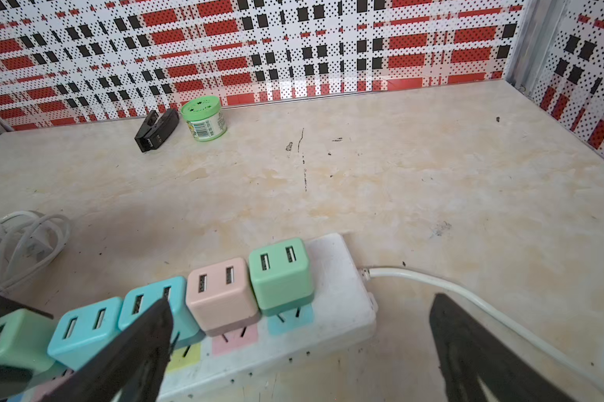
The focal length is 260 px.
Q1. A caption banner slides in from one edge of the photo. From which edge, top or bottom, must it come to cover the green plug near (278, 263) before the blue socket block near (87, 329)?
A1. top

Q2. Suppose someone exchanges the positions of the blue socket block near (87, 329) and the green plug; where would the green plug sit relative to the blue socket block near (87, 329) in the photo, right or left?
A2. left

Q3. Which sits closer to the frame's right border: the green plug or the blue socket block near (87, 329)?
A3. the green plug

